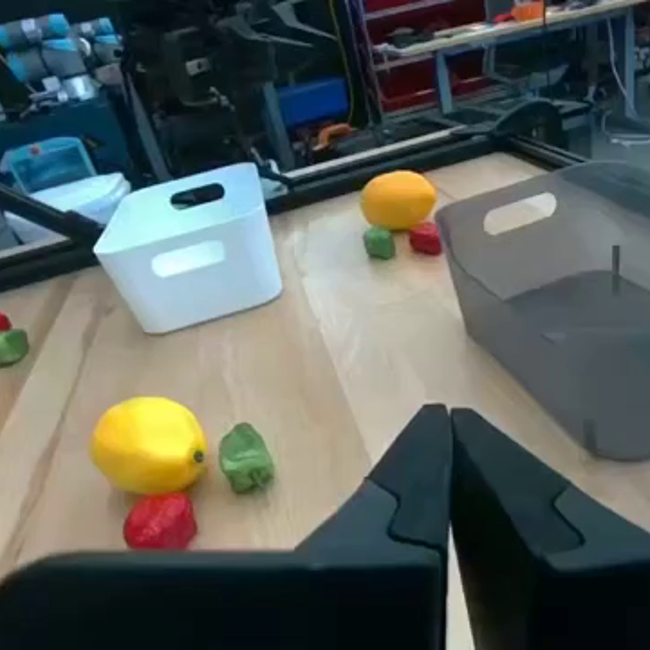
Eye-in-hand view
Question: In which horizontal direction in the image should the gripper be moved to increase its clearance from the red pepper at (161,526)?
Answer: Right.

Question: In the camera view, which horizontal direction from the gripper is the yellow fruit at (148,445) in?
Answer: Left.

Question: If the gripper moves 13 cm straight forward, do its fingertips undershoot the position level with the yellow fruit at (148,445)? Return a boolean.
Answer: True

